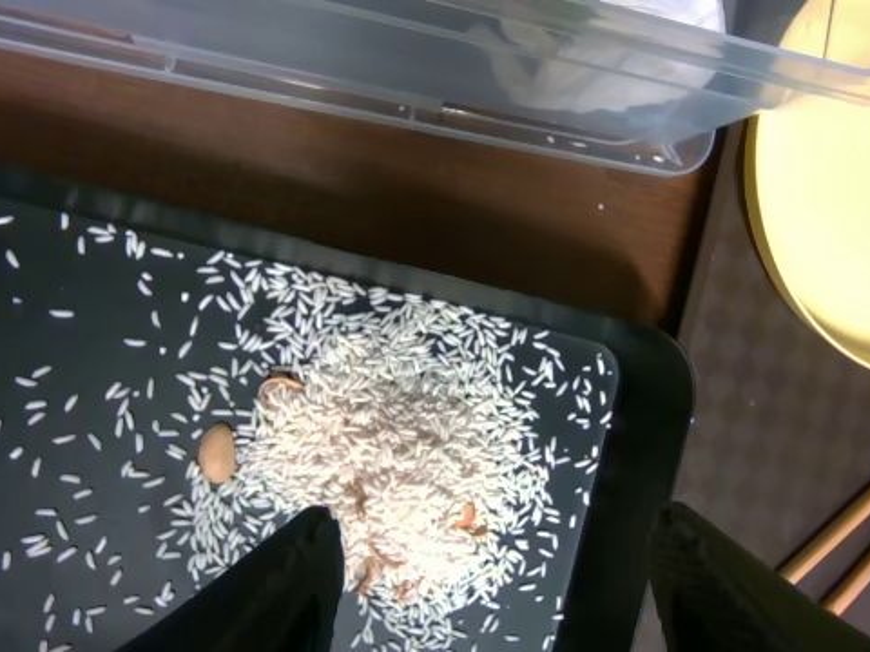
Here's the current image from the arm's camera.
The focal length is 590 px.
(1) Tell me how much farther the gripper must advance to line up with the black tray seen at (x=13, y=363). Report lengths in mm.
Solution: 97 millimeters.
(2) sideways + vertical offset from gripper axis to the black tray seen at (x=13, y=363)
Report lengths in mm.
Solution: Left by 157 millimeters / down by 24 millimeters.
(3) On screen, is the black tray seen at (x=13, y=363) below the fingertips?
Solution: No.
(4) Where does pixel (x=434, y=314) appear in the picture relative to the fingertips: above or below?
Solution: Above.
